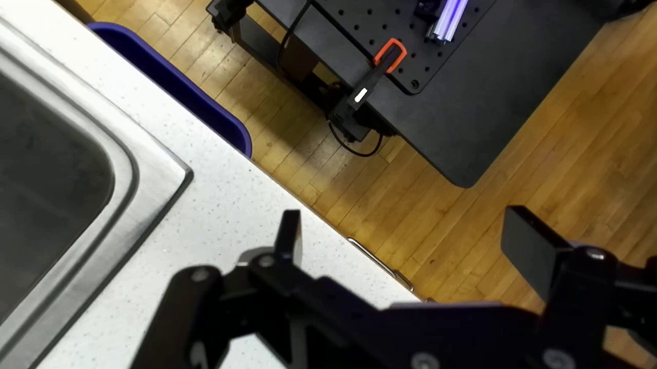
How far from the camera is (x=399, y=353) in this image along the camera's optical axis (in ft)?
0.234

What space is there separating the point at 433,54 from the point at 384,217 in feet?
2.919

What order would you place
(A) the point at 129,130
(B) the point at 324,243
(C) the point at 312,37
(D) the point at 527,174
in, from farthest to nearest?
(D) the point at 527,174
(C) the point at 312,37
(B) the point at 324,243
(A) the point at 129,130

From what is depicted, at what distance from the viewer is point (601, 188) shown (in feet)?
4.877

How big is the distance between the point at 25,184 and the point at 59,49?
5.27 inches

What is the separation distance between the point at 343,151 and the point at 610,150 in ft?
3.552

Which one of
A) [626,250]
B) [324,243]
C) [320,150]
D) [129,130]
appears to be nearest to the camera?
[129,130]

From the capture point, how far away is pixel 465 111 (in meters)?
0.507

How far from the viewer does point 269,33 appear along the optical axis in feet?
3.569

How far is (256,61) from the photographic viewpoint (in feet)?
3.851

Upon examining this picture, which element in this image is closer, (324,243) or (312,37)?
(324,243)

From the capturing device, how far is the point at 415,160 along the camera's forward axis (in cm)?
132.6

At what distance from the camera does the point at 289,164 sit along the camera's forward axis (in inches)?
48.35

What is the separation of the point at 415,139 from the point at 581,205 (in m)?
1.319

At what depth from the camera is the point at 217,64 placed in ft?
3.771

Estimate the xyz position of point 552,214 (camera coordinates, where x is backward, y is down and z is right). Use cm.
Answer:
(-145.6, 13.3, 85.5)

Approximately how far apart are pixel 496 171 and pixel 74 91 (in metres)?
1.351

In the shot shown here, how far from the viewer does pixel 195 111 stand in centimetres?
72.9

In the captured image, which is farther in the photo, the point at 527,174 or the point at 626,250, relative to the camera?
the point at 626,250

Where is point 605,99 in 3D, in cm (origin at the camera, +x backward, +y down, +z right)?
(-145.3, -31.5, 106.2)

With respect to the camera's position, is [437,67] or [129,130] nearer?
[129,130]

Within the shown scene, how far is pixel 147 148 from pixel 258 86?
2.826 feet

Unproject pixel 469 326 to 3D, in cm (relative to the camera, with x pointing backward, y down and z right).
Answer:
(-8.6, 3.4, 3.2)
